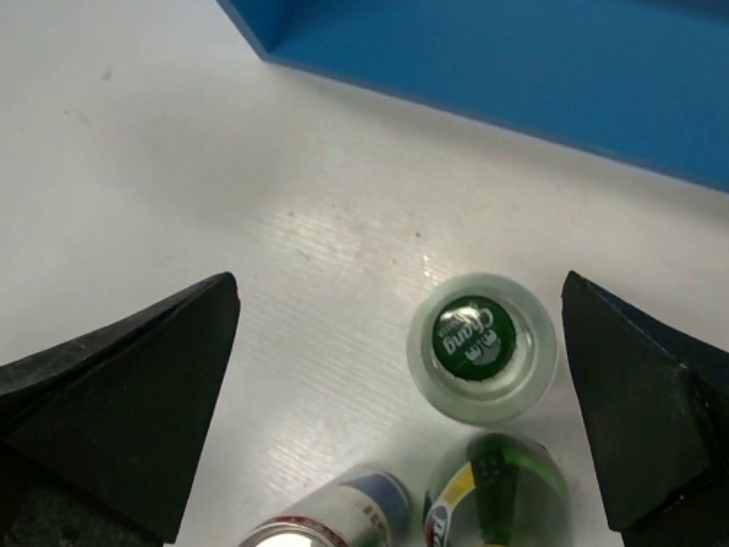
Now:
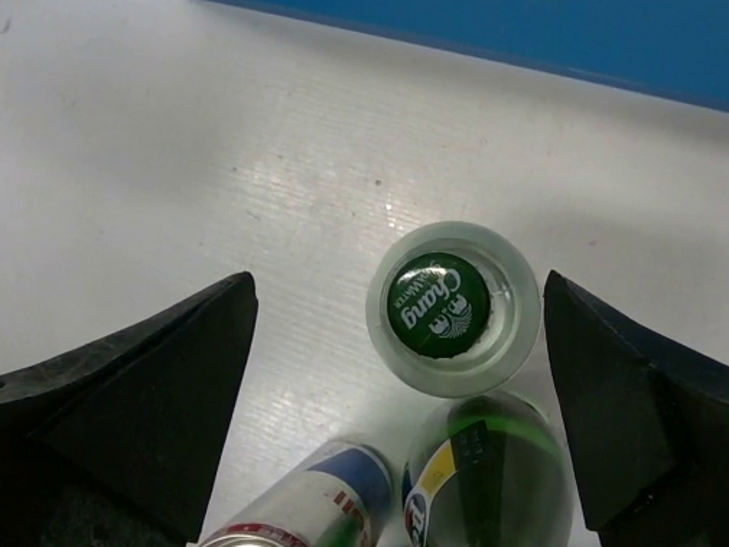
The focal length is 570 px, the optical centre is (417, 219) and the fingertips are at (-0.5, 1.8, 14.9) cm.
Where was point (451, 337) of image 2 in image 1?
[482, 363]
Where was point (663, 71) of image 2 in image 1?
[679, 156]
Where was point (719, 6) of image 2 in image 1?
out of view
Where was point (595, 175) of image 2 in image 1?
[614, 243]
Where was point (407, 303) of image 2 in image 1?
[449, 334]
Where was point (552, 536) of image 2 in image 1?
out of view
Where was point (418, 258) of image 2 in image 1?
[459, 299]
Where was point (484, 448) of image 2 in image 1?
[500, 471]
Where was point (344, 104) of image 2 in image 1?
[393, 164]
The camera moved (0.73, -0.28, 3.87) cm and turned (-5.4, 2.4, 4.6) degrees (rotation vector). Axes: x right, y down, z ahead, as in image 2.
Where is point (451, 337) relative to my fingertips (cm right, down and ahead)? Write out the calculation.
In image 1: (482, 363)
Lens distortion: small
Without the rotation = (482, 363) rotated by (5.4, -2.4, -4.6) degrees = (466, 302)
Disparity in y = 302 - 337 = -35 px
Pixels from centre = 302 - 219 = 83 px
Depth = (focal length * move down - pixels from centre * move ahead) / disparity = (570 * (-0.28) - 83 * 3.87) / (-35) = (-159.6 - 321.21) / (-35) = -480.81 / (-35) = 13.7 cm
Right of the camera = (x - centre x) * depth / focal length = (451 - 417) * 13.7 / 570 = 0.8 cm
Down from the camera = (y - centre y) * depth / focal length = (337 - 219) * 13.7 / 570 = 2.8 cm
Offset = (right, down, depth) - fingertips = (0.8, 2.8, 13.7) - (-0.5, 1.8, 14.9) = (1.3, 1.0, -1.2) cm
Is that point where the fingertips would close? yes
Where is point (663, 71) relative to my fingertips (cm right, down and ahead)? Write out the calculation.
In image 1: (679, 156)
Lens distortion: small
Without the rotation = (679, 156) rotated by (5.4, -2.4, -4.6) degrees = (647, 83)
Disparity in x = 647 - 663 = -16 px
Pixels from centre = 647 - 417 = 230 px
Depth = (focal length * move right - pixels from centre * move ahead) / disparity = (570 * 0.73 - 230 * 3.87) / (-16) = (416.1 - 890.1) / (-16) = -474 / (-16) = 29.6 cm
Right of the camera ~ 12.9 cm
Down from the camera ~ -7.8 cm
Offset = (right, down, depth) - fingertips = (12.9, -7.8, 29.6) - (-0.5, 1.8, 14.9) = (13.4, -9.6, 14.7) cm
Is that point where the fingertips would close? no
